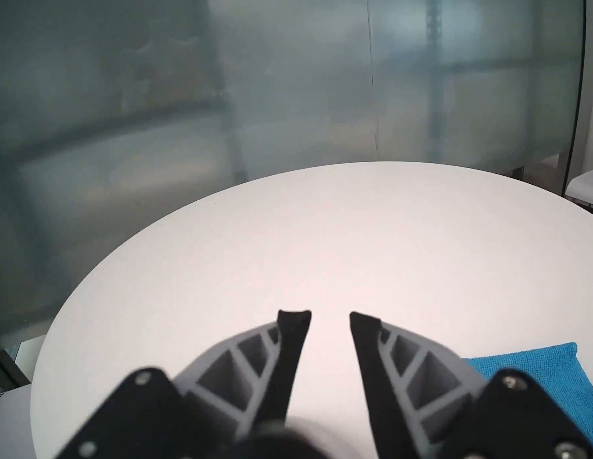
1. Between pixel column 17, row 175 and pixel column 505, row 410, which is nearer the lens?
pixel column 505, row 410
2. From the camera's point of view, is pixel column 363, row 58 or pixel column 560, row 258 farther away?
pixel column 363, row 58
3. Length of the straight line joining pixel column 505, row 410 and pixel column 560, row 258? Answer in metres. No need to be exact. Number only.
0.47
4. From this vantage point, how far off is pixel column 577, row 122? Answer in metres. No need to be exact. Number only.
1.46
